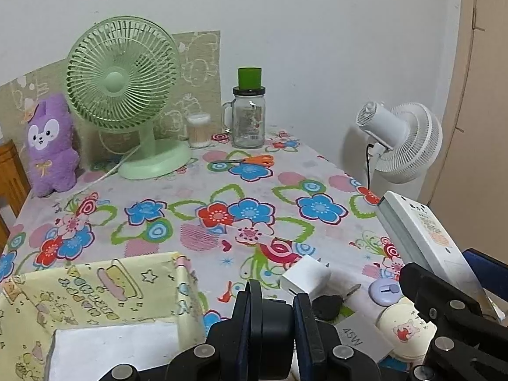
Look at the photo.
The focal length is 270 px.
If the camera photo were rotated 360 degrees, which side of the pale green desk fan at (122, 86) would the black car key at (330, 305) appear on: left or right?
right
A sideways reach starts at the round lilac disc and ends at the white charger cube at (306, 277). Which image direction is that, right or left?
left
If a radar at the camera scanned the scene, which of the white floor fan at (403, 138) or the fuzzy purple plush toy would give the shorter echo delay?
the fuzzy purple plush toy
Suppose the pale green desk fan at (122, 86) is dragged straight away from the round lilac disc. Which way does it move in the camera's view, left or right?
left
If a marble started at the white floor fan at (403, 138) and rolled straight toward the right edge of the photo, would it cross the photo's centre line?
no
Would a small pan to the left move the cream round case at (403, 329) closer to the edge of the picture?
yes
